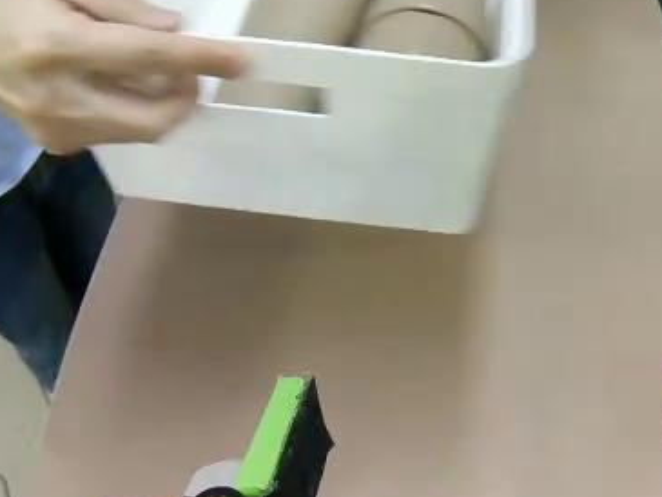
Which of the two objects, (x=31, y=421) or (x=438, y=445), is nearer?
(x=438, y=445)

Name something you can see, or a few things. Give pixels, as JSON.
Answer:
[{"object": "basket", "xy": [394, 129]}, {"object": "brown cups", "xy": [376, 4]}]

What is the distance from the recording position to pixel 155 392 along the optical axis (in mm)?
538

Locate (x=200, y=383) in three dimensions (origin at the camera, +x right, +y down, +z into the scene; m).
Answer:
(-0.112, 0.115, 0.544)

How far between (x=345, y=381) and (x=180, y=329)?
15.3cm

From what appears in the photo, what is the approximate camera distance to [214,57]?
264 millimetres

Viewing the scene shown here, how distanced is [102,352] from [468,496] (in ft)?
1.088

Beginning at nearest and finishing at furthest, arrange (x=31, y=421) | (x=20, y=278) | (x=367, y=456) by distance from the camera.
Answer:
1. (x=367, y=456)
2. (x=20, y=278)
3. (x=31, y=421)

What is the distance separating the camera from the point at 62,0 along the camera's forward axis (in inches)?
9.98

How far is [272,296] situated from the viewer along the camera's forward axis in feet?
1.963

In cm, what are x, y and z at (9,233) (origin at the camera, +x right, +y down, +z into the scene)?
(-36.4, -1.1, 68.6)

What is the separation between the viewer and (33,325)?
782mm

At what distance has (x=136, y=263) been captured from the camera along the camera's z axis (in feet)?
2.018

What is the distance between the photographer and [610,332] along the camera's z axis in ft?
1.885

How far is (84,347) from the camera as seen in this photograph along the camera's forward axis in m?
0.561

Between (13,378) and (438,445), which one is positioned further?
(13,378)

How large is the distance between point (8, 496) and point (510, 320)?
3.889 ft

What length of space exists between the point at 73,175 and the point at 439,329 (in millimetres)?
498
